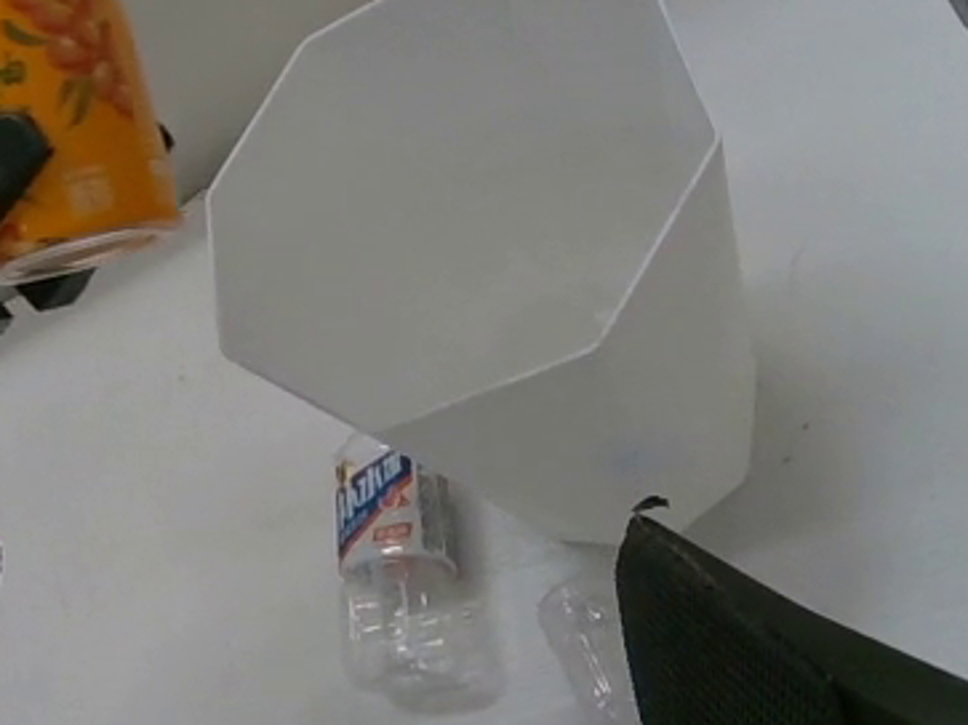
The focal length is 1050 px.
<question>Estimate how far the orange bottle sits to the left or right of the gripper tips. Use mm. No need to be exact. Don't use digits.</question>
<answer>Left by eighty-four millimetres</answer>
<question>how far ahead of the gripper tips is the orange bottle along its axis
Use mm. No need to be exact. Don't use digits.</question>
<answer>One hundred seventy-four millimetres</answer>
